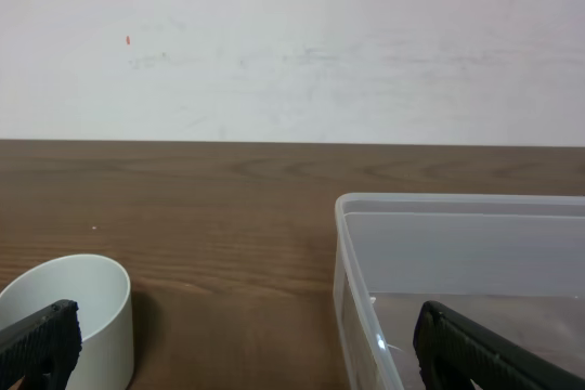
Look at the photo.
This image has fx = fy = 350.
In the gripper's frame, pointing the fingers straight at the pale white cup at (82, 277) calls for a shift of 11.3 cm to the left and 8.8 cm down.
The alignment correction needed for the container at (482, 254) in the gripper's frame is 20.7 cm to the right and 10.4 cm down.
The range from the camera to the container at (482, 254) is 30.0 cm.
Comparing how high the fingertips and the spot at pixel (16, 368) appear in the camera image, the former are higher.
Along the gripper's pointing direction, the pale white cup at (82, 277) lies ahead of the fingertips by 12.7 cm.
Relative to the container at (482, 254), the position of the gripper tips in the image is lower.
